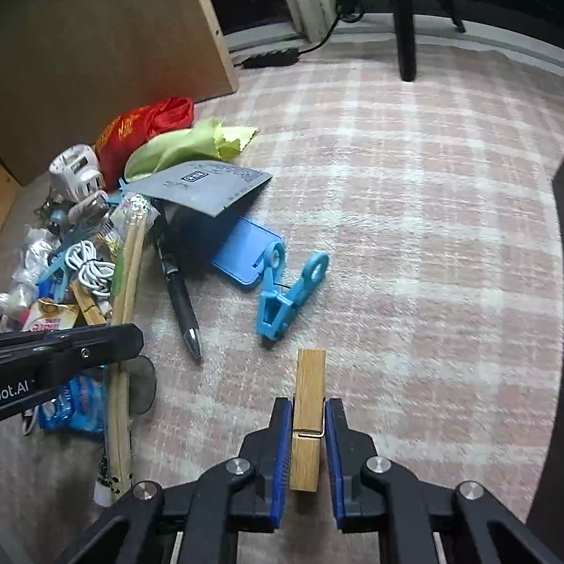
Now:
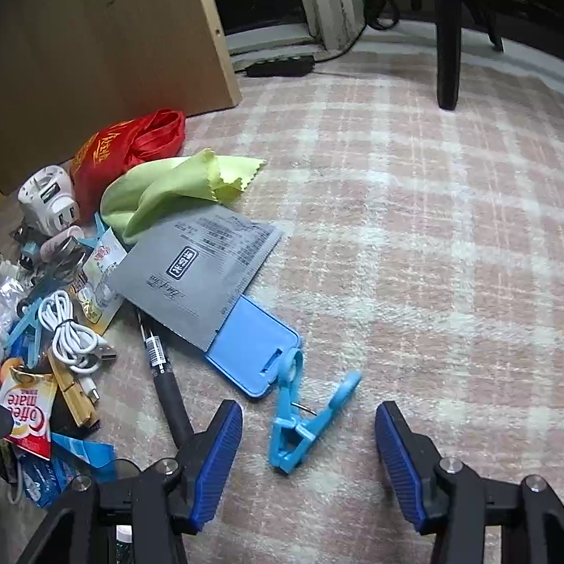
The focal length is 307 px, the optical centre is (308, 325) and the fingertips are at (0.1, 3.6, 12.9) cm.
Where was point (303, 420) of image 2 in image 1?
[283, 292]
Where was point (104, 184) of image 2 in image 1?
[128, 153]
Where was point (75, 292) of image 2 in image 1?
[102, 236]
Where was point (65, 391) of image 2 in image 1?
[86, 311]
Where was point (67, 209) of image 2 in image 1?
[93, 178]
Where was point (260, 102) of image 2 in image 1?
[255, 87]
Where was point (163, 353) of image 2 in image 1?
[176, 264]
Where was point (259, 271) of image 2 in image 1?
[253, 201]
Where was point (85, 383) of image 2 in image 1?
[103, 306]
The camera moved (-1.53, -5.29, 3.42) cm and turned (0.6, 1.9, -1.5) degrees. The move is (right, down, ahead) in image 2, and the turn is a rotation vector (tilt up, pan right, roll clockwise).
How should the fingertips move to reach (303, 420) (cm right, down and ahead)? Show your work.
Same point in image 1: (283, 292)
Lens distortion: small
With the camera's turn undone = (283, 292) rotated by (-0.6, -1.9, 1.5) degrees = (274, 294)
Disparity in y = 294 − 420 = -126 px
Pixels from centre = 294 − 325 = -31 px
Depth = (focal length × move down − pixels from centre × move ahead) ÷ disparity = (307 × (-5.29) − (-31) × 3.42) ÷ (-126) = (-1624.03 − (-106.02)) ÷ (-126) = -1518.01 ÷ (-126) = 12.0 cm
Right of the camera = (x − centre x) × depth ÷ focal length = (303 − 308) × 12.0 ÷ 307 = -0.2 cm
Down from the camera = (y − centre y) × depth ÷ focal length = (420 − 325) × 12.0 ÷ 307 = 3.7 cm
From the fingertips = (right, down, depth) − fingertips = (-0.2, 3.7, 12.0) − (0.1, 3.6, 12.9) = (-0.3, 0.1, -0.9) cm
If I closed now, would that point be between the fingertips? yes
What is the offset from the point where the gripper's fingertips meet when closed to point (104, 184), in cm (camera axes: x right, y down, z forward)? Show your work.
Same point in image 1: (128, 153)
Lens distortion: too large to triangulate
Estimated depth ≈ 16.5 cm
Right of the camera ≈ -14.5 cm
Down from the camera ≈ -10.0 cm
From the fingertips = (right, down, depth) − fingertips = (-14.5, -10.0, 16.5) − (0.1, 3.6, 12.9) = (-14.6, -13.6, 3.6) cm
If I closed now, would that point be between the fingertips? no
